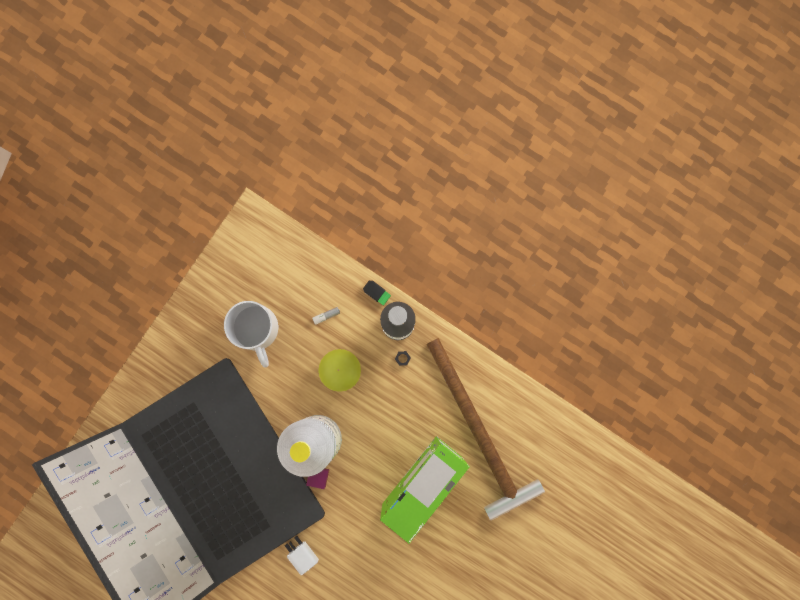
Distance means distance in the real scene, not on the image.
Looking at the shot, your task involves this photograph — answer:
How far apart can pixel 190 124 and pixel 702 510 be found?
5.217 feet

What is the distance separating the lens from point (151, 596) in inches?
61.94

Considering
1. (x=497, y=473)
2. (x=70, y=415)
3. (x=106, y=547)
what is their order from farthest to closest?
(x=70, y=415) → (x=497, y=473) → (x=106, y=547)

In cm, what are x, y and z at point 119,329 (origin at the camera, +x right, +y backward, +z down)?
(-72.4, -245.9, 7.6)

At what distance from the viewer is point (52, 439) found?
2436 mm

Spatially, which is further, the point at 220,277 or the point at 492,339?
the point at 492,339

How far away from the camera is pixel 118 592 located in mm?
1529

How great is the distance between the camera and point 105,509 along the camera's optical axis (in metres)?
1.59

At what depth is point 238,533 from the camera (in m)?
1.70

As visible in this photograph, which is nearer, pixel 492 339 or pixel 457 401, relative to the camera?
pixel 457 401

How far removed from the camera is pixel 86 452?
5.336 ft

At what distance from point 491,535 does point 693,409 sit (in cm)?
94.6

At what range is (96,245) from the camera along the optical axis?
97.54 inches

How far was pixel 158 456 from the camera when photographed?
1.72m

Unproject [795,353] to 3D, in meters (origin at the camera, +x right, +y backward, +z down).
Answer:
(1.019, -2.455, 0.138)

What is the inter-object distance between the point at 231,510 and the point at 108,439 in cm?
25.1

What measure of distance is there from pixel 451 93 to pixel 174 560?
1.42 m

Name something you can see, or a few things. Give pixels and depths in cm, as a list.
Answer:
- hammer (483, 440): 170.5 cm
- laptop (180, 491): 171.0 cm
